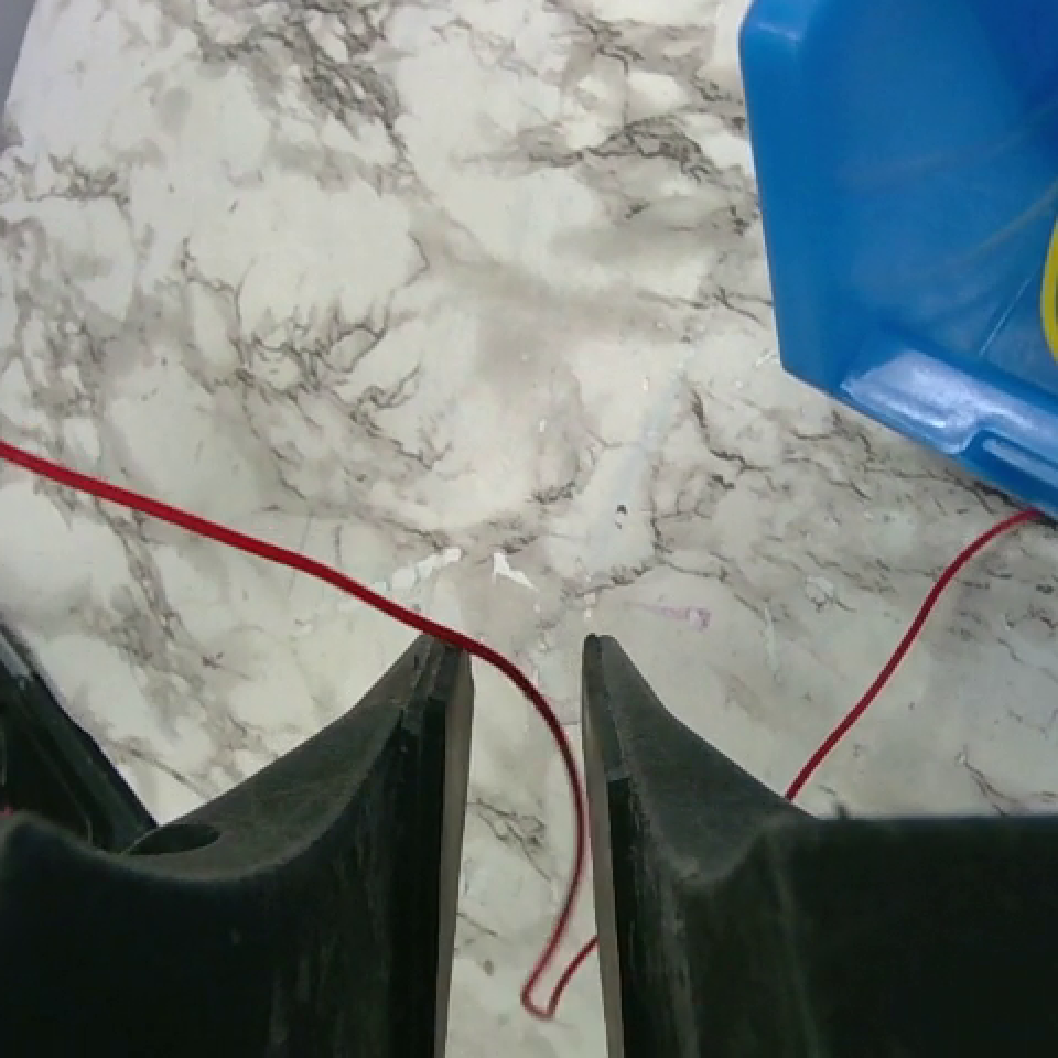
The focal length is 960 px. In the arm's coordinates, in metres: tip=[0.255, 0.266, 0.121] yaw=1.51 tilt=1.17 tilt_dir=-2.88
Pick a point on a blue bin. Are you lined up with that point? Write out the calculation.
Blue bin: at (937, 104)
Going straight down, the gripper lands at: (794, 677)
Error right in the image ≈ 0.063 m
Error up in the image ≈ 0.084 m
Image right, in the arm's axes = (cos(yaw), sin(yaw)) = (cos(1.51), sin(1.51)) = (0.061, 0.998)
Image up, in the arm's axes = (-sin(yaw), cos(yaw)) = (-0.998, 0.061)
Move = error right × image right + error up × image up = 0.063 × (0.061, 0.998) + 0.084 × (-0.998, 0.061) = (-0.080, 0.068) m
Target = tip + move = (0.255, 0.266) + (-0.080, 0.068) = (0.175, 0.334) m
Length of the move = √((-0.080)² + 0.068²) = 0.105 m
Lined up (within 0.02 m)? 0.105 ≥ 0.02, so no
